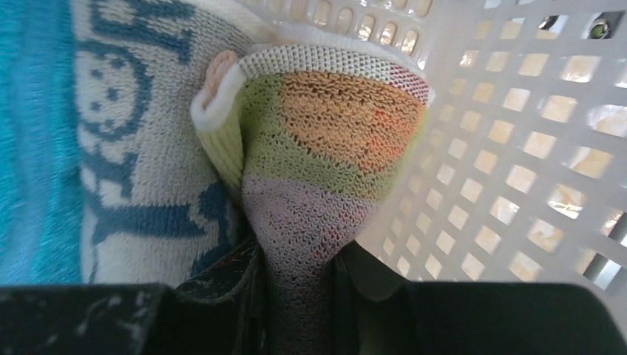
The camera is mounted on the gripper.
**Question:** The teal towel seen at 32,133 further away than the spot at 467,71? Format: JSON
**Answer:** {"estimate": false}

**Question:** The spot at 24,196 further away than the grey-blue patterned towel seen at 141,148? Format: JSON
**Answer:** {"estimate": true}

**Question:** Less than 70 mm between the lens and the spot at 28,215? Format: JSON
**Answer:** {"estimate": false}

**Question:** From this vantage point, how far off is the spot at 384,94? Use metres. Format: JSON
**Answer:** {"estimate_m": 0.092}

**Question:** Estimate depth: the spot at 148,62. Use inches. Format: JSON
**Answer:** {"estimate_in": 4.1}

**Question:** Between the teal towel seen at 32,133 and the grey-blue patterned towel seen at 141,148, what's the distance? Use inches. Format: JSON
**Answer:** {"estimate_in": 2.1}

